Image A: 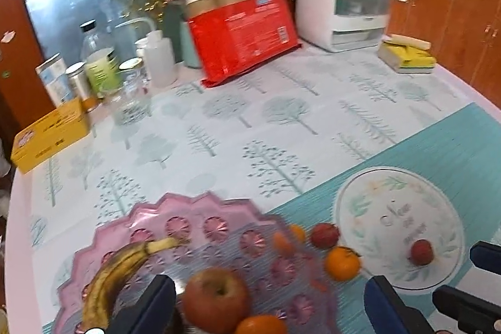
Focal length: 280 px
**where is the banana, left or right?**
left

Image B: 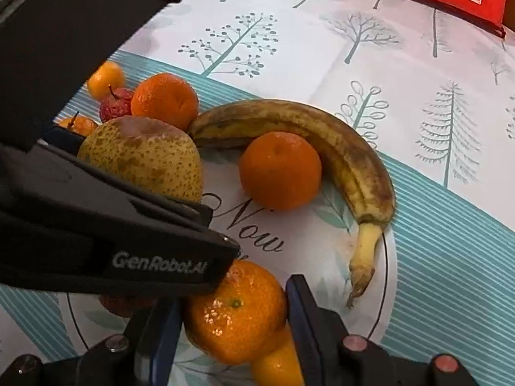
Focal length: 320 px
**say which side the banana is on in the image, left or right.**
right

